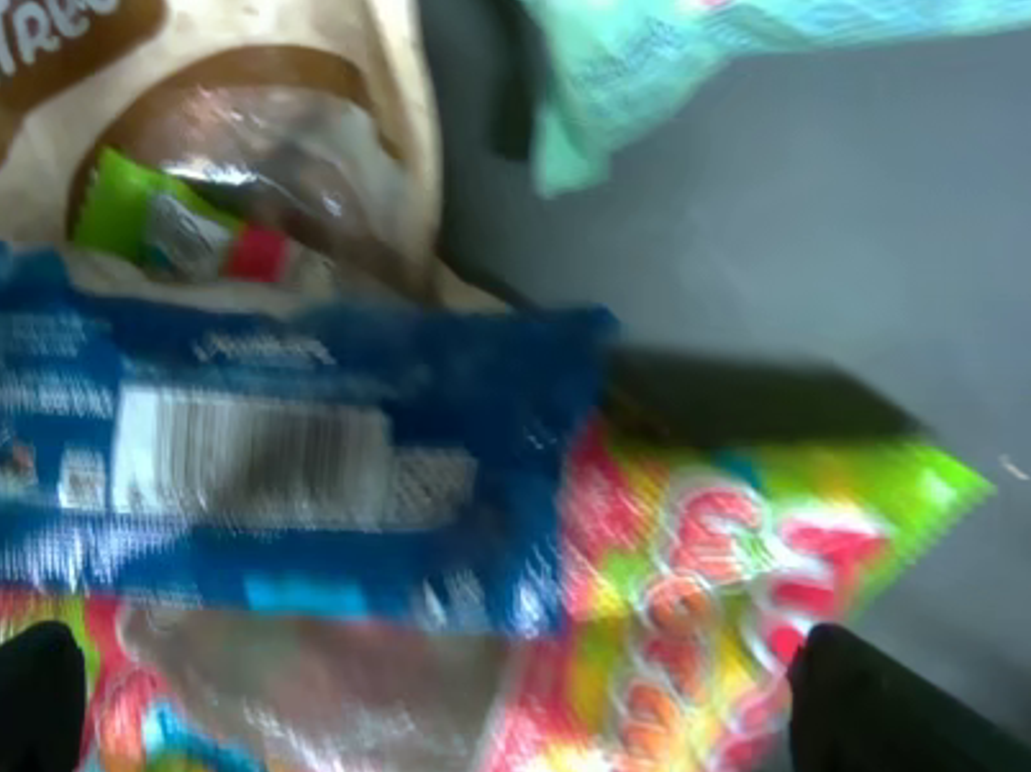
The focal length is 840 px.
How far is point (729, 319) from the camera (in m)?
0.183
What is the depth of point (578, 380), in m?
0.132
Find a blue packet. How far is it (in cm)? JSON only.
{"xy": [21, 427], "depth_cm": 12.5}
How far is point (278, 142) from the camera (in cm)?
14.7
